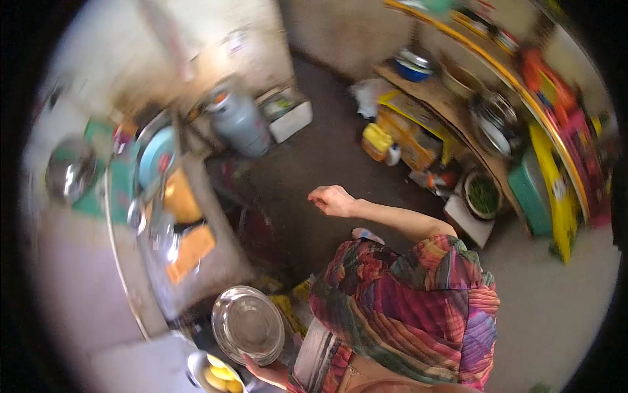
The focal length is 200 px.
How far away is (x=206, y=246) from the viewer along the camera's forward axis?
582mm

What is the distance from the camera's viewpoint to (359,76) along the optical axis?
5.064 feet

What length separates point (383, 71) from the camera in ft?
2.735

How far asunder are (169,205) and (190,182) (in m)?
0.128

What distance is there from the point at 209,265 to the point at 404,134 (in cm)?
128.2

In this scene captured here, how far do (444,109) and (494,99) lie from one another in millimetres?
289

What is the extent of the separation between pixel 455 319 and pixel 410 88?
94.2cm

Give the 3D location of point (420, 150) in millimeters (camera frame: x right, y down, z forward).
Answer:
(630, -313, 1146)

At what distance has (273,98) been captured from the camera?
137.5 centimetres

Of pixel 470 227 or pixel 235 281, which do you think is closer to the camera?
pixel 235 281

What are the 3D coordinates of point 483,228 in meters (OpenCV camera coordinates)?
(1.082, 0.194, 1.012)

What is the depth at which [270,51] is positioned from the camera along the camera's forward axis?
1093 mm

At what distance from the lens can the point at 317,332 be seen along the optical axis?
234mm

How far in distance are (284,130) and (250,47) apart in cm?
68.6

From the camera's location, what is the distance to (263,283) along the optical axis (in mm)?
1110

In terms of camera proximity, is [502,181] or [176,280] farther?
[502,181]

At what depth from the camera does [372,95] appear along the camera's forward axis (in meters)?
1.204

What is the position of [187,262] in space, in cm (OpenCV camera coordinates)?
(-47.8, 22.4, 57.3)

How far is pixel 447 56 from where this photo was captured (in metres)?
0.706

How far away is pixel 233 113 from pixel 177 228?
78.5 centimetres

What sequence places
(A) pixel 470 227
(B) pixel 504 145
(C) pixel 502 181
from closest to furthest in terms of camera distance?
(B) pixel 504 145 < (C) pixel 502 181 < (A) pixel 470 227

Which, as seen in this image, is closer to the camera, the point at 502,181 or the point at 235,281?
the point at 235,281

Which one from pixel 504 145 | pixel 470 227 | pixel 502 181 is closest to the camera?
pixel 504 145
